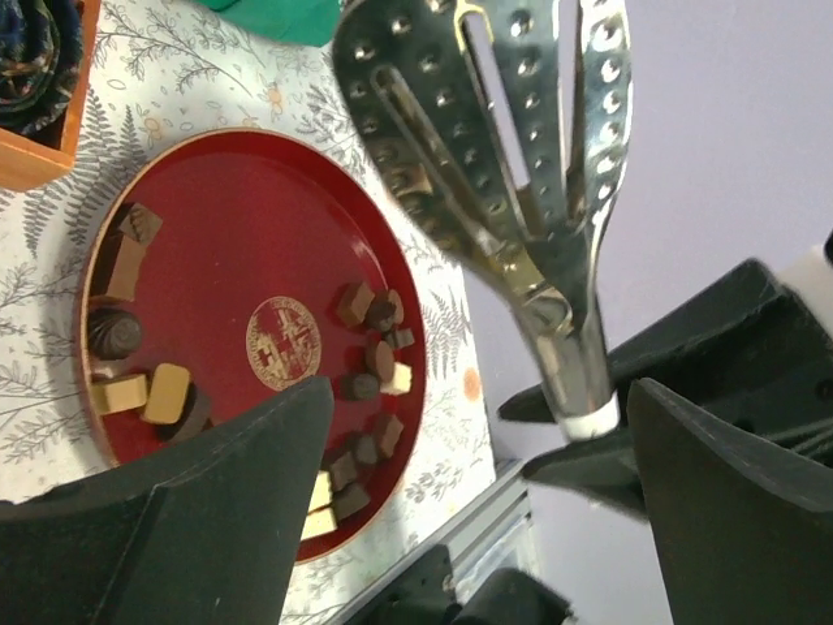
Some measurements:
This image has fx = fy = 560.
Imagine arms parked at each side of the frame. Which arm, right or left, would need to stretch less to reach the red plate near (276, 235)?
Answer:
Left
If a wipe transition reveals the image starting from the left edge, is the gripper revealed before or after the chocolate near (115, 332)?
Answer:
After
